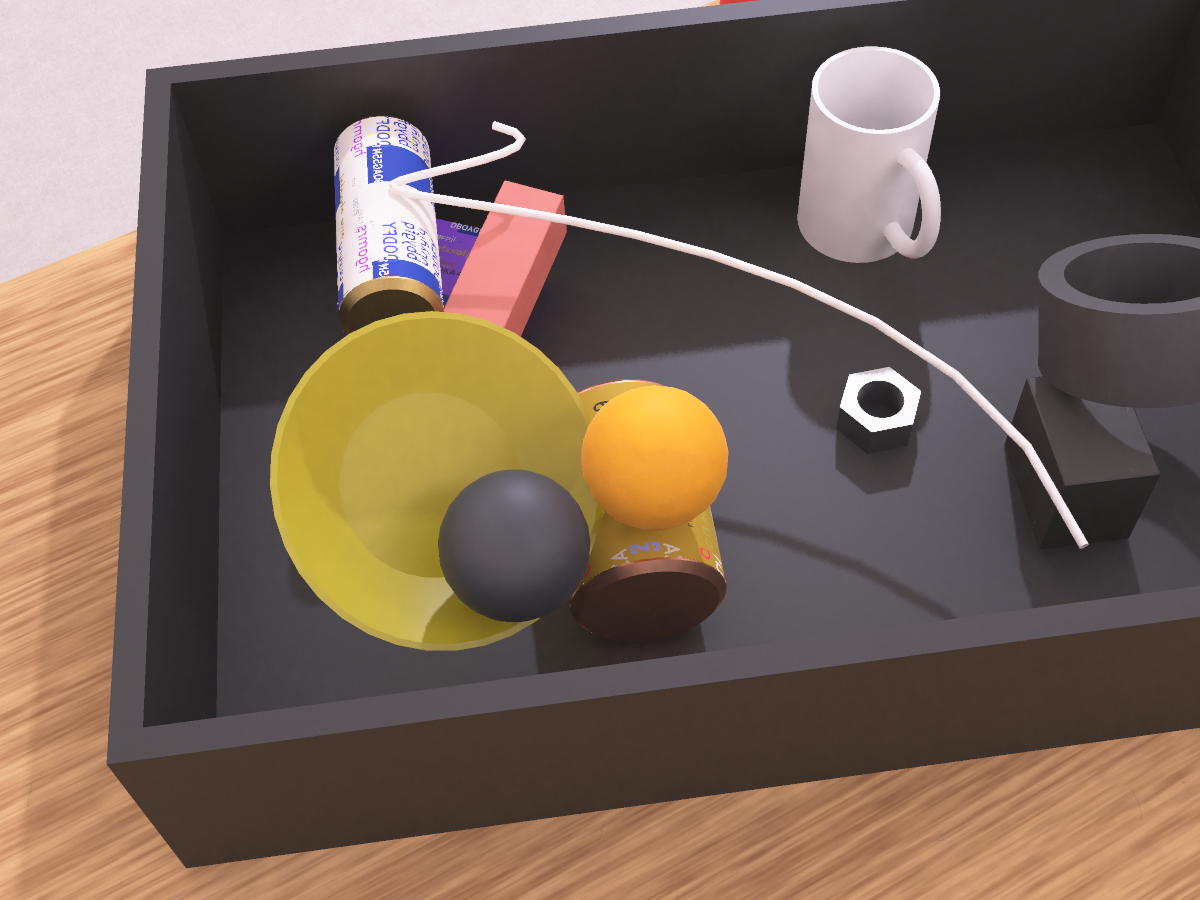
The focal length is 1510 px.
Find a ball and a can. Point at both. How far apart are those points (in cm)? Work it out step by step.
Ball: at (514, 545), depth ≈ 62.7 cm
Can: at (383, 224), depth ≈ 76.7 cm
Gap across the image ≈ 17.2 cm
Depth gap = 76.7 - 62.7 = 14.0 cm
Straight-line distance = √(gap across the image² + depth gap²) = √(17.2² + 14.0²) = 22.2 cm
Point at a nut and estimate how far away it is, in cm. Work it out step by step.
Position in the image: (883, 393)
Opposite edges: (867, 453), (888, 367)
Apparent size = √((888 - 867)² + (453 - 367)²) = 89 px
Physical size ≈ 4.9 cm
Distance from the camera = focal length × physical size / apparent size = 1510 × 4.9 / 89 = 83.1 cm
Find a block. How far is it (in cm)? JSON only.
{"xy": [510, 260], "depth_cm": 79.3}
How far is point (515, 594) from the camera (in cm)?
63.2
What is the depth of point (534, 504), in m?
0.634
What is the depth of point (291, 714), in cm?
59.3
